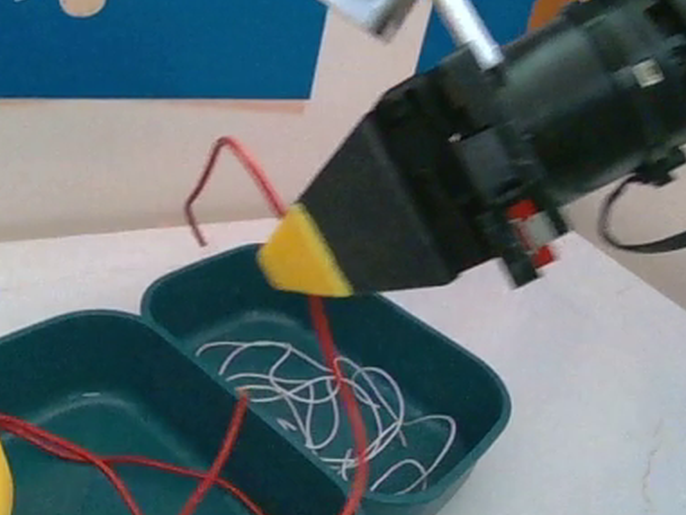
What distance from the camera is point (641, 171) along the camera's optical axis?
21.5 centimetres

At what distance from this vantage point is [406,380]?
539 mm

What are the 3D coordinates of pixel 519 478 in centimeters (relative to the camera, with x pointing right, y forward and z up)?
(12.4, 50.7, -15.3)

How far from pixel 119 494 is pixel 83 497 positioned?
0.78 inches

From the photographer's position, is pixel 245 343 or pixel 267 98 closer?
pixel 245 343

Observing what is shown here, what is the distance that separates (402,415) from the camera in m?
0.512

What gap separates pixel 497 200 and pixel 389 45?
567mm

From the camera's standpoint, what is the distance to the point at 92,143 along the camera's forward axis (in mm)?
618

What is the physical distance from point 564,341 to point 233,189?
1.164ft

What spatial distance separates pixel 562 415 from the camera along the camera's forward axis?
574 millimetres

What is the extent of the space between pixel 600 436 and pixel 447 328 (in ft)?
0.506

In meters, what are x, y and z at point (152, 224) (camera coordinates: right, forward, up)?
(-0.187, 0.696, 0.034)

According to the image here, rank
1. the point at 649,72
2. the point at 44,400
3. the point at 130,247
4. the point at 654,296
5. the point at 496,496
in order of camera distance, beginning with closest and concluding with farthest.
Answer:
1. the point at 649,72
2. the point at 44,400
3. the point at 496,496
4. the point at 130,247
5. the point at 654,296

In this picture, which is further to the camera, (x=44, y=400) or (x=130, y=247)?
(x=130, y=247)

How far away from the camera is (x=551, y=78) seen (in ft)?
0.658

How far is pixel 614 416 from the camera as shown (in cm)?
58.6

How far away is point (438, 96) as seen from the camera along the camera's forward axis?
0.205 meters

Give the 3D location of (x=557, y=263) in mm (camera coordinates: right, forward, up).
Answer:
(240, 793, -6)

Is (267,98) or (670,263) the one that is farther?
(670,263)

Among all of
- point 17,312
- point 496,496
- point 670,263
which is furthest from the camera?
point 670,263

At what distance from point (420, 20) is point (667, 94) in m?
0.566

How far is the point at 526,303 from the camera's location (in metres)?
0.707

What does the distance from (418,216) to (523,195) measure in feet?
0.116
